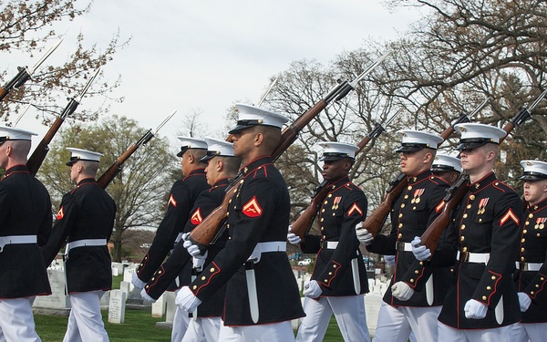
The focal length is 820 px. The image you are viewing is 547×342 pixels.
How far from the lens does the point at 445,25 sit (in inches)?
825

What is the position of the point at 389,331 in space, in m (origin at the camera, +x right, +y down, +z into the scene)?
(1.05, 1.45, 7.43)

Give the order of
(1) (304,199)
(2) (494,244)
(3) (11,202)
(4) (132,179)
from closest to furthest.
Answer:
(2) (494,244) < (3) (11,202) < (1) (304,199) < (4) (132,179)

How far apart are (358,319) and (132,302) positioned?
1013cm

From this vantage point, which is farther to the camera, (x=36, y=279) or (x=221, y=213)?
(x=36, y=279)

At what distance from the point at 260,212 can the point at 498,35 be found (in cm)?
1588

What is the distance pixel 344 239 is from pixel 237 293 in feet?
10.1

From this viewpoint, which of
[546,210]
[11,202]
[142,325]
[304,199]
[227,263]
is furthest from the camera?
[304,199]

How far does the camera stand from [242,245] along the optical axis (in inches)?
195

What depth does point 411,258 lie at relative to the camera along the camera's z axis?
740cm

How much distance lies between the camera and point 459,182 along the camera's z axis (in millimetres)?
6523

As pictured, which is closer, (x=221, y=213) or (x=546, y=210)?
(x=221, y=213)

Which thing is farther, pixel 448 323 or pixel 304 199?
pixel 304 199

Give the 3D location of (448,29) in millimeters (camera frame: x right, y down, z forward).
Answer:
(4349, -3520, 20500)

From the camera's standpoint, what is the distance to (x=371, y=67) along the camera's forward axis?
278 inches

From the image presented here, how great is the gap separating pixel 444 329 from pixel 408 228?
1459 mm

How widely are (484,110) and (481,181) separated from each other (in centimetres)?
1794

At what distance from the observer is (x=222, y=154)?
25.2 feet

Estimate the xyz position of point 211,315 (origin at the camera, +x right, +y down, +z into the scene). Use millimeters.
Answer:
(-528, 1237, 7066)

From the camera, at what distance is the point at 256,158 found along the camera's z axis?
536 cm

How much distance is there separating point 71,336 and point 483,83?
657 inches

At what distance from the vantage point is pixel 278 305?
5.14 metres

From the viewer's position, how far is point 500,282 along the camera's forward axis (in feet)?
18.9
